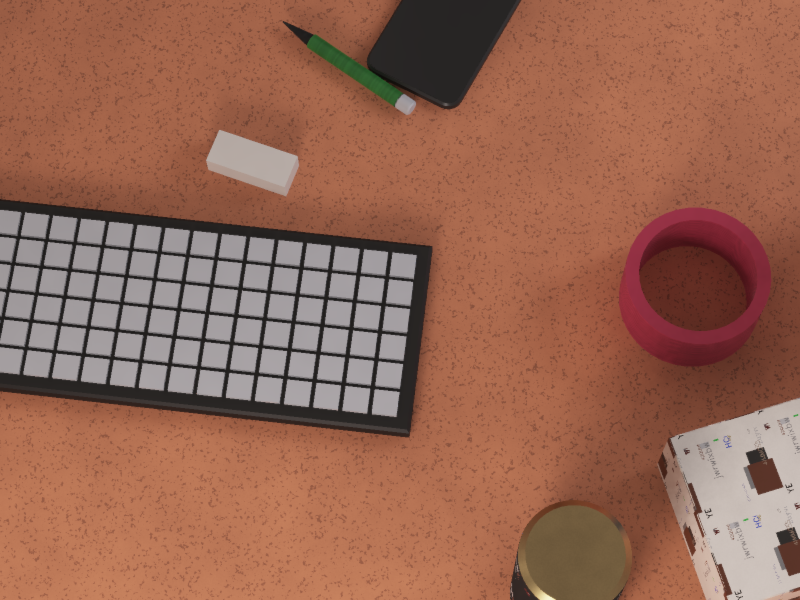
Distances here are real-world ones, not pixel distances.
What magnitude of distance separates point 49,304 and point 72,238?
0.158ft

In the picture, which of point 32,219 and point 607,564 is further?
point 32,219

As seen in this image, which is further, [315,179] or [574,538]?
[315,179]

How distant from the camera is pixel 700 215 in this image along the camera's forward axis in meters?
1.316

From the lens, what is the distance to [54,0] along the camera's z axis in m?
1.427

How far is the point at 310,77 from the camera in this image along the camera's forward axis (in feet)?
4.610

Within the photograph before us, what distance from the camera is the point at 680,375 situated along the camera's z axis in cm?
133.1

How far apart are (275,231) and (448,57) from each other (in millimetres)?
175

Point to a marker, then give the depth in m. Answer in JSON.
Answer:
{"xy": [354, 70], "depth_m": 1.395}

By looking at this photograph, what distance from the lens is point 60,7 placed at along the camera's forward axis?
1.425 meters

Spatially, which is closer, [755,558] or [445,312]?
[755,558]

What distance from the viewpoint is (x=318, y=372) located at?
131.7cm

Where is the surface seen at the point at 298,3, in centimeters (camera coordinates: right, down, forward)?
(-7.1, -20.8, 142.4)

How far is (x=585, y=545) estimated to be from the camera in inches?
46.08

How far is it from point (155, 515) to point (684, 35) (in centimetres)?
49.1

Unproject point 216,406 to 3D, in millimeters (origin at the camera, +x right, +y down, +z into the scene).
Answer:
(-119, 69, 1313)

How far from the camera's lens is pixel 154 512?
4.280ft

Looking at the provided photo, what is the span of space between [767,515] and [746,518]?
0.013 meters
